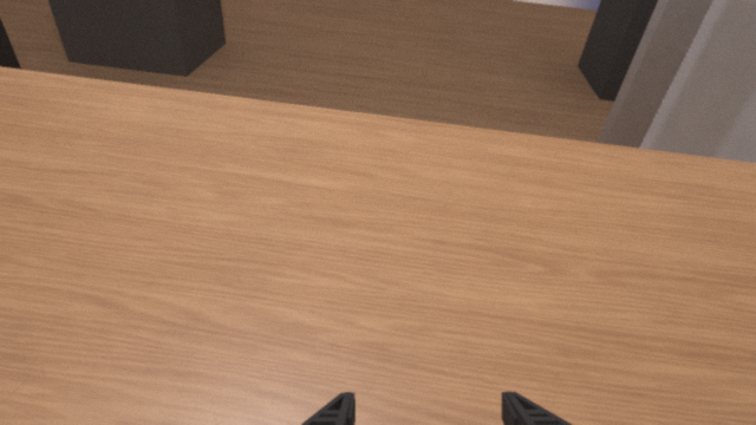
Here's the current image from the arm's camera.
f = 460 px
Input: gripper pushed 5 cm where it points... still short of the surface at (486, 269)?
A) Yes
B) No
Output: A)
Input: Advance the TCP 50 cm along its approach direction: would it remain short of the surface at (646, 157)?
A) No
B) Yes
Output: A)
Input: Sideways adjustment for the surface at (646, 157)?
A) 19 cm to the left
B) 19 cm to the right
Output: B)
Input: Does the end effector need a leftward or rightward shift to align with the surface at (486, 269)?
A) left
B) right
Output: B)
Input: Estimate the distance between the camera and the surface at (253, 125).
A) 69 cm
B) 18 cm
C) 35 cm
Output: C)
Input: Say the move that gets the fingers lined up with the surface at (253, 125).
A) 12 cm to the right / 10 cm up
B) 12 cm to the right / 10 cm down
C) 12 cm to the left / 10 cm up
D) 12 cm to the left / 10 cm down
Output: C)
